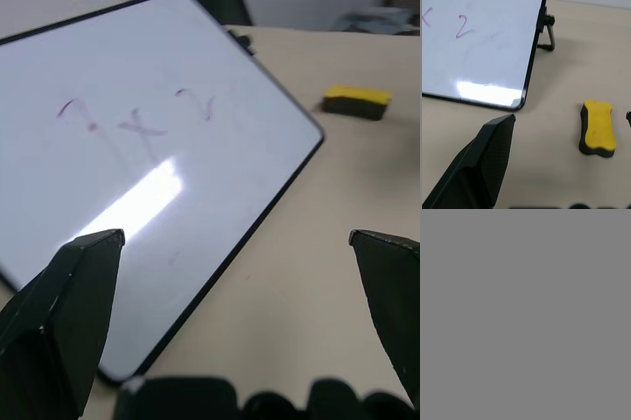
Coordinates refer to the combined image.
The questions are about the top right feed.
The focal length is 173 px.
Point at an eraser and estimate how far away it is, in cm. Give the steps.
Pixel: (598, 133)
Edges: (581, 127), (612, 129)
Size in the image = √((612 - 581)² + (129 - 127)²) = 31 px
Actual size ≈ 3.5 cm
Distance from the camera = focal length · actual size / size in the image = 173 · 3.5 / 31 = 19.5 cm
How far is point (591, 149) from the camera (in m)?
0.18
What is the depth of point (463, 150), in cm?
6.6
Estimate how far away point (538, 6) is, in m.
0.23
